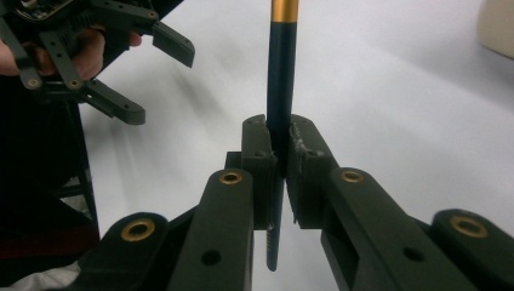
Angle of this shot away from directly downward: 40 degrees
